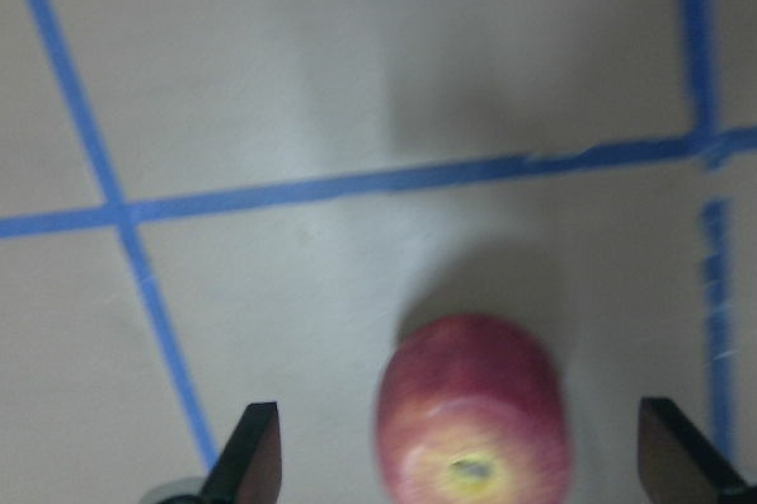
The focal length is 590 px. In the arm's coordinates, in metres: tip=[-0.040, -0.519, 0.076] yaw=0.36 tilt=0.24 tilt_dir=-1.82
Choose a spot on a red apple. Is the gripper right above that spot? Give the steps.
Red apple: at (473, 415)
Where the gripper would land: (470, 275)
Error right in the image ≈ 0.004 m
Error up in the image ≈ -0.024 m
Image right, in the arm's axes = (cos(yaw), sin(yaw)) = (cos(0.36), sin(0.36)) = (0.936, 0.352)
Image up, in the arm's axes = (-sin(yaw), cos(yaw)) = (-0.352, 0.936)
Move = error right · image right + error up · image up = 0.004 · (0.936, 0.352) + (-0.024) · (-0.352, 0.936) = (0.012, -0.021) m
New position = tip + move = (-0.040, -0.519) + (0.012, -0.021) = (-0.028, -0.540) m
Distance to move = √(0.012² + (-0.021)²) = 0.024 m
Lined up (within 0.02 m)? 0.024 ≥ 0.02, so no
